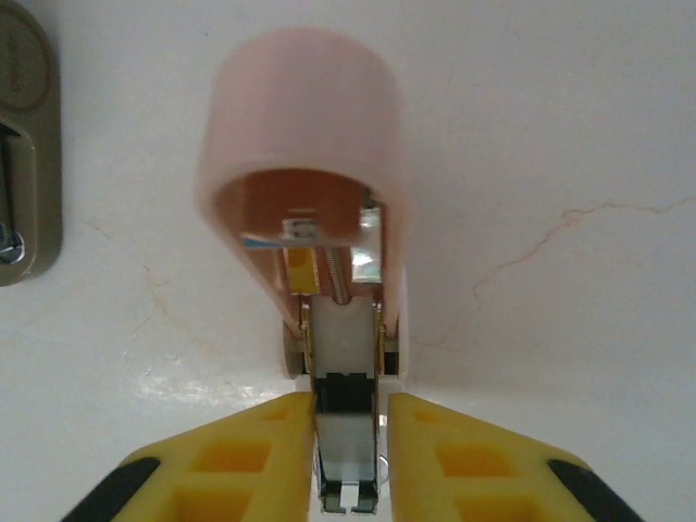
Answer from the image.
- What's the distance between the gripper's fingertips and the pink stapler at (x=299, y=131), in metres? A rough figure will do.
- About 0.07 metres
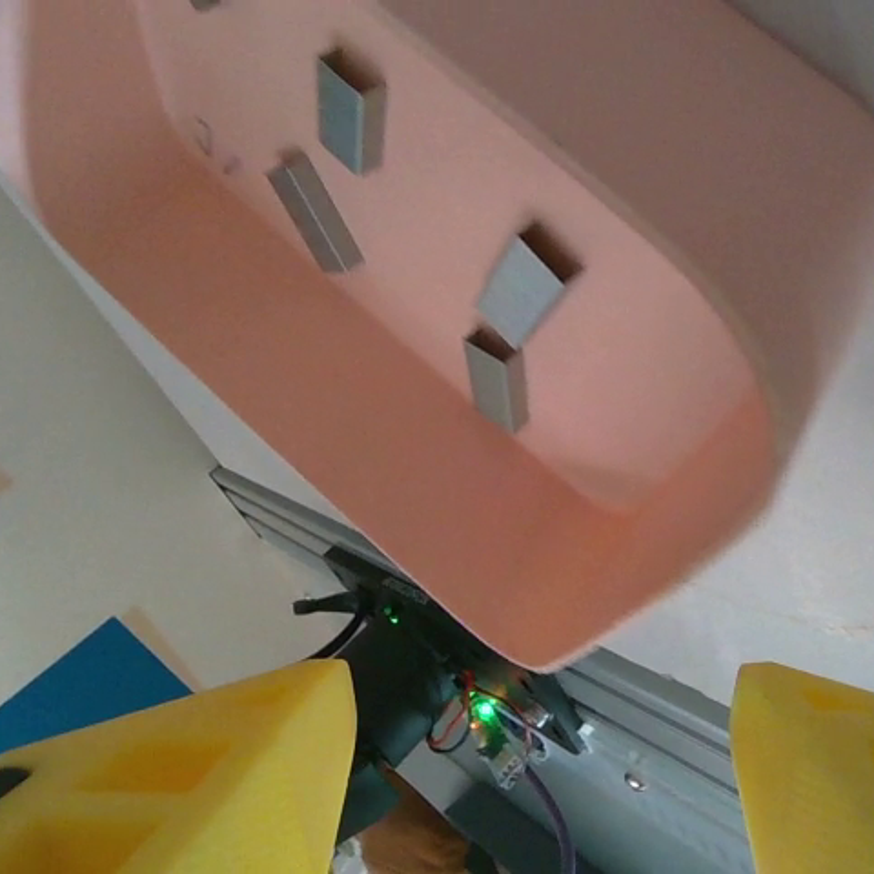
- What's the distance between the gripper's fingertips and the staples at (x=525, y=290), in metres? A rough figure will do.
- About 0.08 metres
